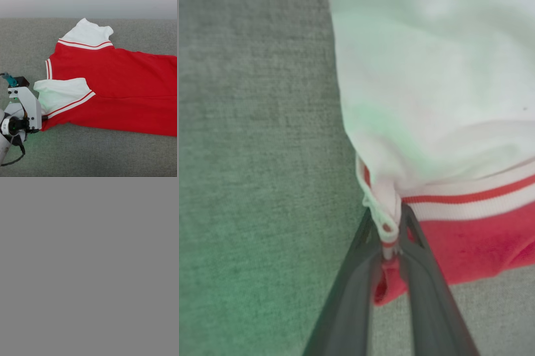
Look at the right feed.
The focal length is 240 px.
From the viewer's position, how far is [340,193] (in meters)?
0.079

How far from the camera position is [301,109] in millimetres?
71

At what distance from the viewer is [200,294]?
84mm

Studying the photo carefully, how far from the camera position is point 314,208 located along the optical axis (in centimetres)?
8.0

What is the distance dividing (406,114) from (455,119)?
20 millimetres

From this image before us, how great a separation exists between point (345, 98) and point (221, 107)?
0.110 ft

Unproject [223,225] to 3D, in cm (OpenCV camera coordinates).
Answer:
(-3.9, 1.4, 7.8)

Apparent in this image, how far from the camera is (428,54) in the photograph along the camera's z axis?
0.076 m

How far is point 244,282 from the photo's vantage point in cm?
8.4

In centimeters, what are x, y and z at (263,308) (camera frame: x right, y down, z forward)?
(-3.1, 4.4, 8.8)

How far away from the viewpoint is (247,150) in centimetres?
7.2

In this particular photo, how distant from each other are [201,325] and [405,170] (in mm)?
86

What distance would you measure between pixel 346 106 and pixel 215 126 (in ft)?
0.118

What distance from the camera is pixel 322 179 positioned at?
0.077 metres

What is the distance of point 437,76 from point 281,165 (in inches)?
2.28

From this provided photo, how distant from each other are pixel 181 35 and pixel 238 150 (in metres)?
0.031

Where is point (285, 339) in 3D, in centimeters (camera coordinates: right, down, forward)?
(-2.6, 5.9, 9.4)

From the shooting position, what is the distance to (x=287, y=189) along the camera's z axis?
0.077 meters
